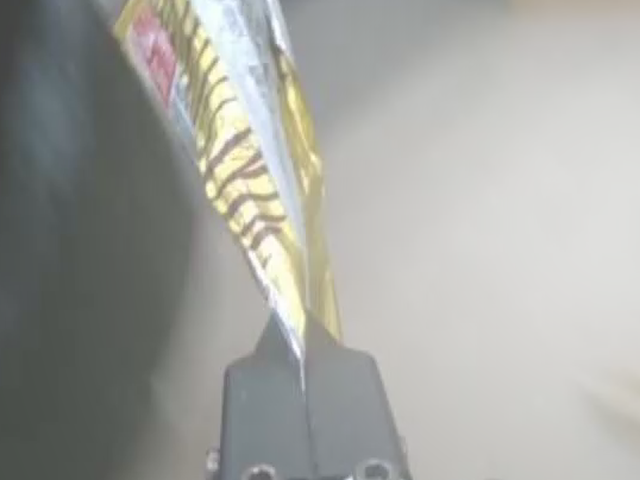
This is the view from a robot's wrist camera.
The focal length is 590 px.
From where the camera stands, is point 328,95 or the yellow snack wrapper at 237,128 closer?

The yellow snack wrapper at 237,128.

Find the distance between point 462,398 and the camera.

That's 21.3 inches.

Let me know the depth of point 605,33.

Maybe 41.6 inches.

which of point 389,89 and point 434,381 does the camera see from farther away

Point 389,89 lies farther out.

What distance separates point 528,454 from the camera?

About 19.1 inches from the camera.

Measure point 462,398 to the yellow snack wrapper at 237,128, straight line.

About 17.7 inches apart.

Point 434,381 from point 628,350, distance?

About 6.5 inches, straight-line.

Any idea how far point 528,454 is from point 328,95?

About 25.5 inches, straight-line.

